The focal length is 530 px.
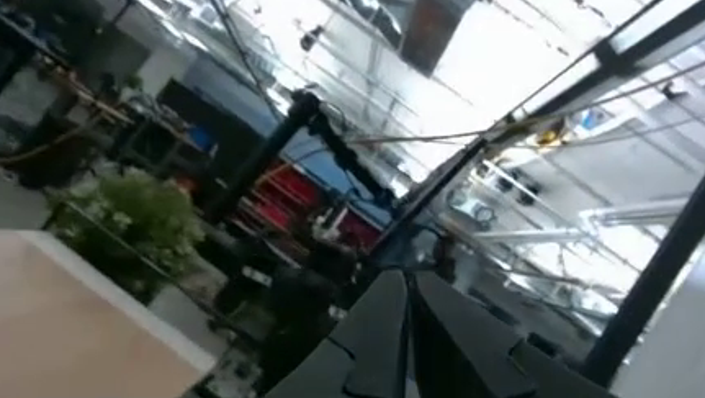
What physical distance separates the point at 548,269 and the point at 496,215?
1.925ft

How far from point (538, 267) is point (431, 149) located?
1.399m

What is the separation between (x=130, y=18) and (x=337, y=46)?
70.12 inches

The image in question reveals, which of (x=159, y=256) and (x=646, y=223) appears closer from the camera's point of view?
(x=159, y=256)

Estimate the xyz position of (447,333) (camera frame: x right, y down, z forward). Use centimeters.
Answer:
(1.4, 1.9, 7.7)

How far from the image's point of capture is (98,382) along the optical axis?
0.313 metres

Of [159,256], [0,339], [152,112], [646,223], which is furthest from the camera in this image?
[152,112]

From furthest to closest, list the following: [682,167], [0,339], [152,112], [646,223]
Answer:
[152,112] > [646,223] > [682,167] > [0,339]

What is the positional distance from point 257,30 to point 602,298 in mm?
3432

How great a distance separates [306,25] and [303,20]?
1.82 inches

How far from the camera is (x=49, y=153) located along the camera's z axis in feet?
13.483

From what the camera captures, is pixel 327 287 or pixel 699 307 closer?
pixel 327 287

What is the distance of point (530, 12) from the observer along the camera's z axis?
2675mm

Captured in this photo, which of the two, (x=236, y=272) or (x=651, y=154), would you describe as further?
(x=651, y=154)

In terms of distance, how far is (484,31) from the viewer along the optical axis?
118.95 inches

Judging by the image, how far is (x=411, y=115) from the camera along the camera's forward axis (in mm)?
4014

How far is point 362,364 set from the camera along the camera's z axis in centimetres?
6.7

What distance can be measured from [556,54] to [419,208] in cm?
198.8

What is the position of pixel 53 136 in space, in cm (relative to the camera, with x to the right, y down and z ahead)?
(-235.4, -48.9, 418.7)

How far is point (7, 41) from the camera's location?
3927mm

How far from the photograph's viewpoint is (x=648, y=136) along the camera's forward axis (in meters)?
2.803

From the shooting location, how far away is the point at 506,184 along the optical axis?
4004 millimetres

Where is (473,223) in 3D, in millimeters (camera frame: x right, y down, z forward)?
(971, 196, 4227)
